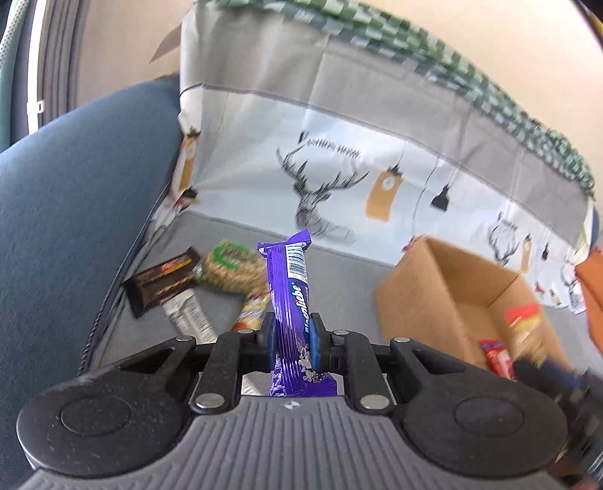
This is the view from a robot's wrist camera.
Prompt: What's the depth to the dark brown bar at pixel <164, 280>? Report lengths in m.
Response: 0.311 m

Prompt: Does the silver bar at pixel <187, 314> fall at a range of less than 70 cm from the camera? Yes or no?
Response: Yes

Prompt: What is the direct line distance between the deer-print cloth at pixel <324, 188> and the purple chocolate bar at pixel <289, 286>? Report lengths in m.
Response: 0.434 m

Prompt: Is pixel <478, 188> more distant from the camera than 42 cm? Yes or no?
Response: Yes

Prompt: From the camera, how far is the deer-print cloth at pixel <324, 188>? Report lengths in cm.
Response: 55.5 cm

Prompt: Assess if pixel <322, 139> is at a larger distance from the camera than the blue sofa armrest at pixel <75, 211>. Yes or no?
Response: Yes

